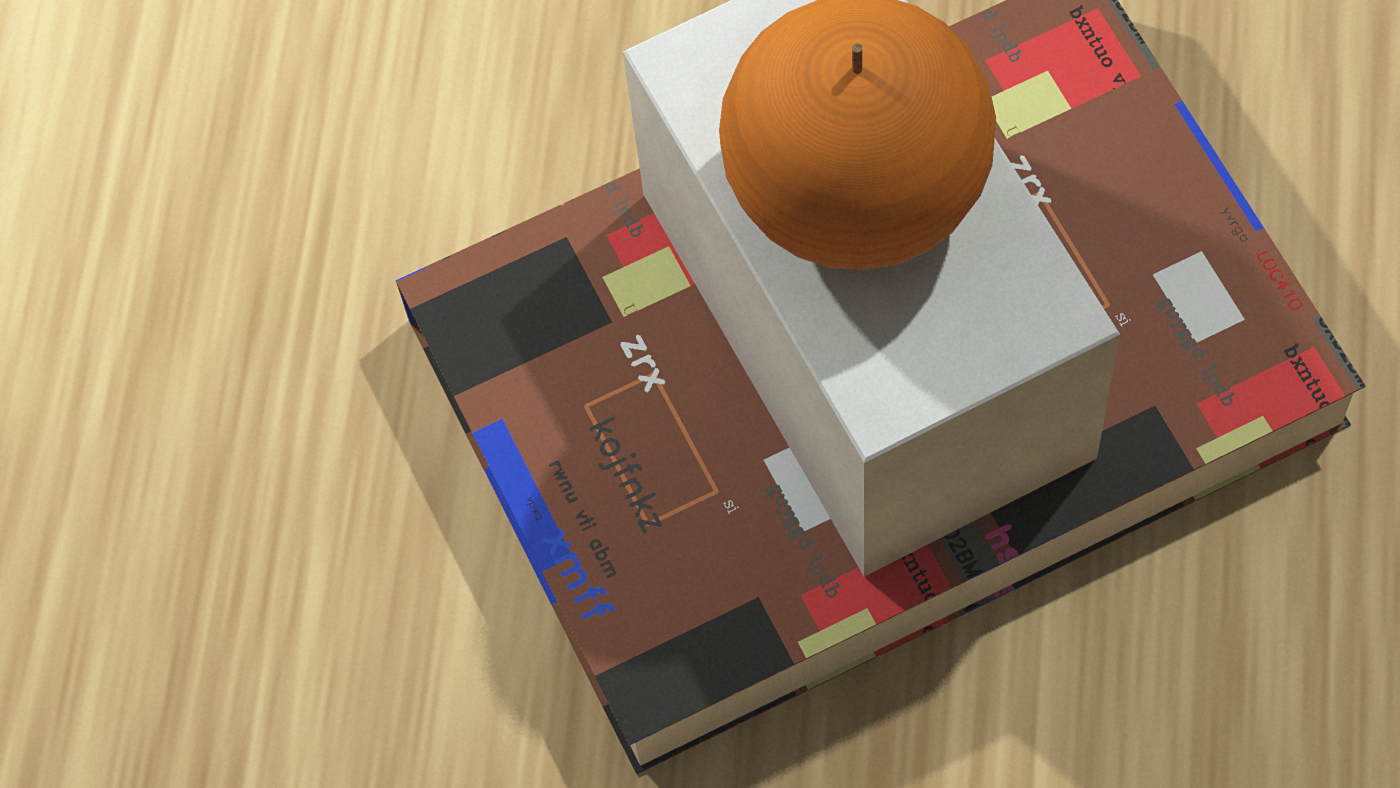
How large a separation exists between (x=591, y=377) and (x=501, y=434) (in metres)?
0.03

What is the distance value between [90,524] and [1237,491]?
0.33 m

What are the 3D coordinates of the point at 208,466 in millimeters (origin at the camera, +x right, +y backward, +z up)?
(-144, -887, -21)

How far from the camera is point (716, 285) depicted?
837mm

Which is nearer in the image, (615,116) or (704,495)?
(704,495)

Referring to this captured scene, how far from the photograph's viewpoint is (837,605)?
0.83 m

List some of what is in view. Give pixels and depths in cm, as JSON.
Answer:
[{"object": "box", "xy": [882, 352], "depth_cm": 76.7}]

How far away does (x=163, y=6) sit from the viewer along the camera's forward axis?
37.39 inches

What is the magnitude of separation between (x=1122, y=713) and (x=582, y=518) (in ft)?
0.52

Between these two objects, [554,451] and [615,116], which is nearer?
[554,451]

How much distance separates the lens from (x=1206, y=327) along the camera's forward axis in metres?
0.86

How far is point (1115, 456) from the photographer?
2.767ft

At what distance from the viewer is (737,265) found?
793mm

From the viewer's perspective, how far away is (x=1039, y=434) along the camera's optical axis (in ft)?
2.63

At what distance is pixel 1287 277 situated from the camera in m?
0.86

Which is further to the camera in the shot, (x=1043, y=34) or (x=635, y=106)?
(x=1043, y=34)

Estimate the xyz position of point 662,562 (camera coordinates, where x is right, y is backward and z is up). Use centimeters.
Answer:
(-1.0, -83.7, -4.6)

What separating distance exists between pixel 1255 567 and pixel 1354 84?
160mm
